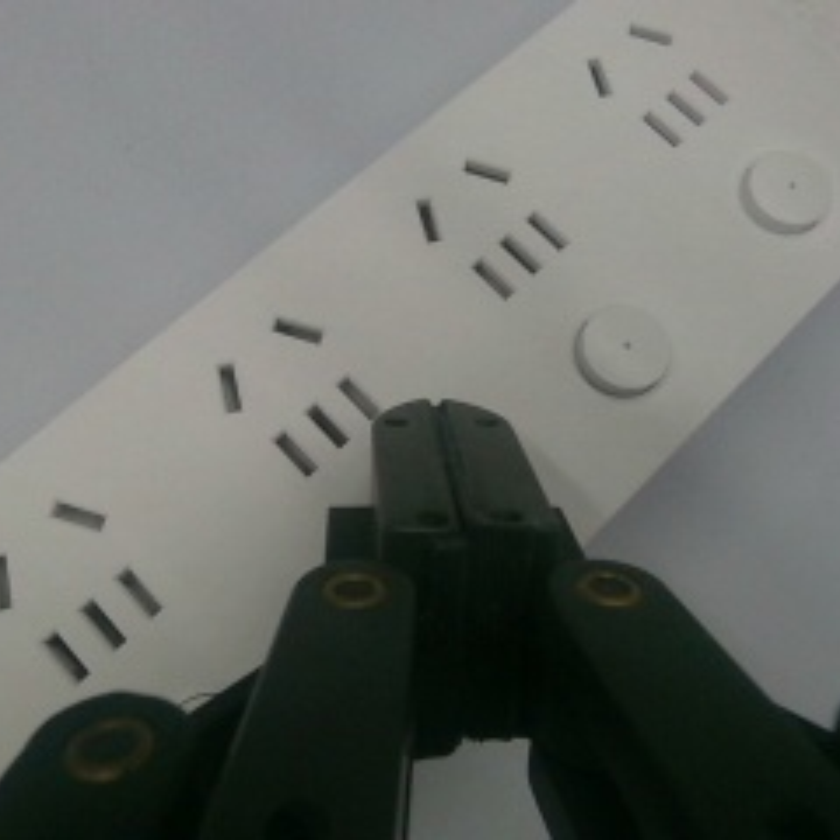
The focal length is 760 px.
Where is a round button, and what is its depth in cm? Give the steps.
Position in the image: (624, 351)
Edges: (600, 309), (642, 394)
Size in the image = sqrt((642 - 600)^2 + (394 - 309)^2) = 95 px
Actual size ≈ 1.4 cm
Depth = focal length * actual size / size in the image = 760 * 1.4 / 95 = 11.2 cm
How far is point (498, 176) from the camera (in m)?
0.125
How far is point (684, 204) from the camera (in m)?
0.124
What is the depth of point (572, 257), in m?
0.120
